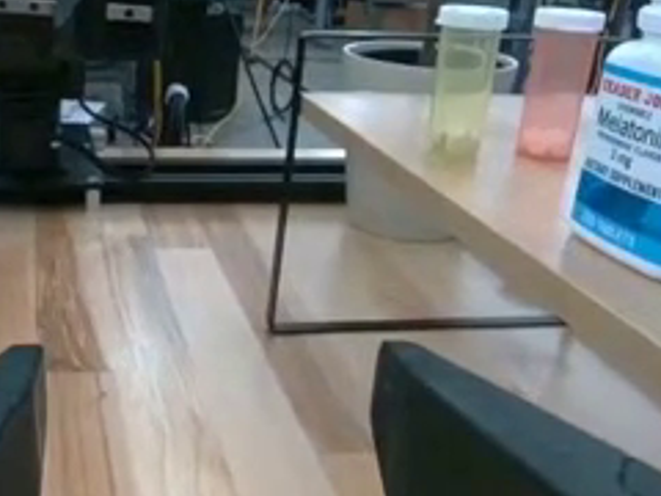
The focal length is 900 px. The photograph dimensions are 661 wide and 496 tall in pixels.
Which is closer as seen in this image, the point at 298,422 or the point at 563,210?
the point at 563,210

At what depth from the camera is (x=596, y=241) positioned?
0.299 meters

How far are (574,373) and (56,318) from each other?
304 mm

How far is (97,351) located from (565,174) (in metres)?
0.266

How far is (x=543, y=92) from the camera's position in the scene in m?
0.399

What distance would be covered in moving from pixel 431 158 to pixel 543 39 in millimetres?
65

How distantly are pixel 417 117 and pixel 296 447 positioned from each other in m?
0.175

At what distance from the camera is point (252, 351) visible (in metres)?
0.526

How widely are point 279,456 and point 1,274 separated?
0.262 metres

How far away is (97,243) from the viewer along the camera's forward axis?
657mm

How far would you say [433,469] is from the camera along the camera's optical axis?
0.093 metres

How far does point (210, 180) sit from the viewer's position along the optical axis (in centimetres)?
78.6

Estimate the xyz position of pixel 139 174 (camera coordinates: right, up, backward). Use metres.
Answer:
(-0.168, 0.064, -0.772)

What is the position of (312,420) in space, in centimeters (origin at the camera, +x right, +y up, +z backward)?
(-1.1, -8.8, -46.7)

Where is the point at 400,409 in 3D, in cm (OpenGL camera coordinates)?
(0.7, -1.7, -10.0)

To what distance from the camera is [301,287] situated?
24.50 inches

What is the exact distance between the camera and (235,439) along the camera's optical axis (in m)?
0.440

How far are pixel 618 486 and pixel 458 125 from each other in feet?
1.062

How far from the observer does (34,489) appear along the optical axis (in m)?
0.091
